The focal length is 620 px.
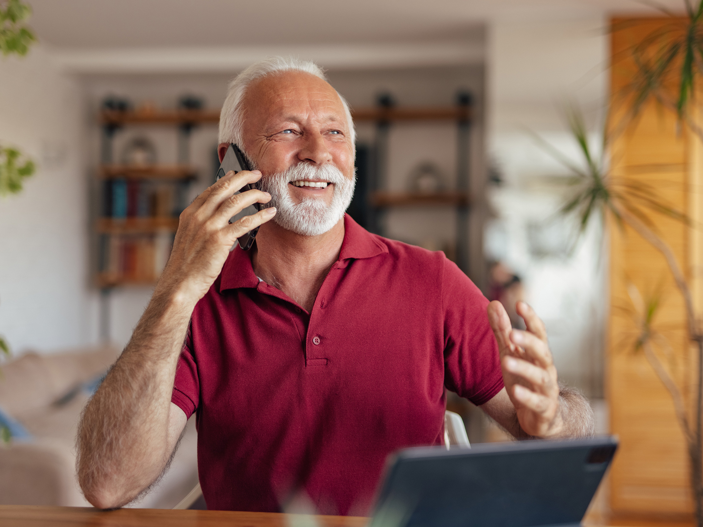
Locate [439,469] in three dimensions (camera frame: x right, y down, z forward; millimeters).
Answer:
(92, 217, 656)

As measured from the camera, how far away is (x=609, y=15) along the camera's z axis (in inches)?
141

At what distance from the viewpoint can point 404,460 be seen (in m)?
0.63

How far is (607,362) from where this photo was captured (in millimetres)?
3506

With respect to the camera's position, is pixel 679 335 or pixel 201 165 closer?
pixel 679 335

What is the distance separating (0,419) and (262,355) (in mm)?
1729

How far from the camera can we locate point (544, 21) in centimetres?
366

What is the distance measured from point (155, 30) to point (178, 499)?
2.88 metres

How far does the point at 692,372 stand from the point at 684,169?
113 cm

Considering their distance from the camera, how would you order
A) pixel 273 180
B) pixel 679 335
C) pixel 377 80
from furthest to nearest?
pixel 377 80 > pixel 679 335 > pixel 273 180

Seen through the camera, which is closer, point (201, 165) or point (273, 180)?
point (273, 180)

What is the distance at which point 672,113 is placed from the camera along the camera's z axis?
11.5ft

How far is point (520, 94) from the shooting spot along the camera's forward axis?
3.67 metres

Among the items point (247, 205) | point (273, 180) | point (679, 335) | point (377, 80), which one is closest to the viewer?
point (247, 205)

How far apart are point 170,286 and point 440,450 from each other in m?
0.63

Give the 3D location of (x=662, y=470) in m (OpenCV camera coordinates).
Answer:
(1.73, 1.15, 3.46)

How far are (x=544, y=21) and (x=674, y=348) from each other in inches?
79.6

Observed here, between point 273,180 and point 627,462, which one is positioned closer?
point 273,180

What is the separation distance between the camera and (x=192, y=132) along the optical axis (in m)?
4.92

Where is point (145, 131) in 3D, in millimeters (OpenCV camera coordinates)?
(-1646, -1055, 4986)

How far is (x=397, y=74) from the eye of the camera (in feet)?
15.4

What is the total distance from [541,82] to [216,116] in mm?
2425

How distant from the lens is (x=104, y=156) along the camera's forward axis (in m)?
4.98
